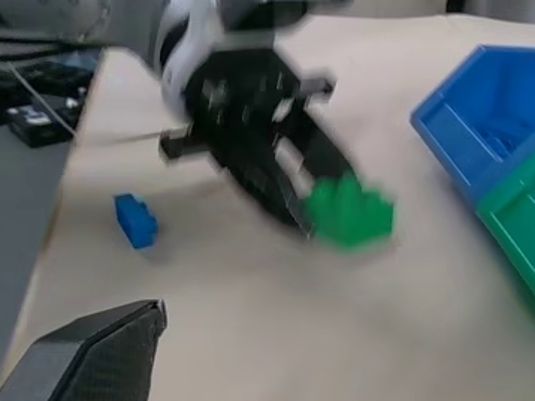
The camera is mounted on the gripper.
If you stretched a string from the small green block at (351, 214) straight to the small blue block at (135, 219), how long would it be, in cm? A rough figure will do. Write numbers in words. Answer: Eleven centimetres
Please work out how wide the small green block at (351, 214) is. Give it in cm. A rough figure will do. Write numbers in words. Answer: Three centimetres
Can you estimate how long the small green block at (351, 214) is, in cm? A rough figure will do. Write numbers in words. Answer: Four centimetres
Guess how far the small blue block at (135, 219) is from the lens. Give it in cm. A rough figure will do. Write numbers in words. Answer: Twenty-nine centimetres
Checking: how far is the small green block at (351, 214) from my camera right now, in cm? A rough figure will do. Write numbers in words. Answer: Twenty-seven centimetres
